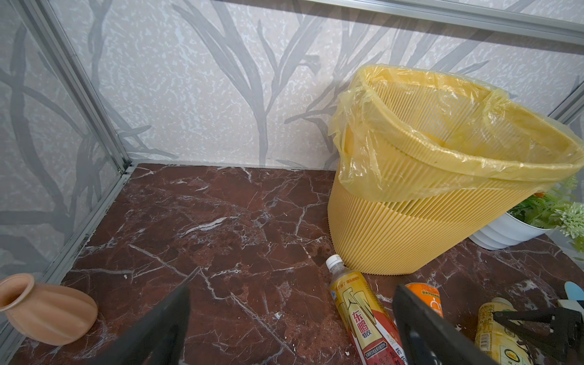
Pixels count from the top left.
| the translucent yellow bag at pixel (363,142) vert. offset from the gripper's centerline, wrist cam | 1.5 centimeters up |
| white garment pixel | no white garment in view |
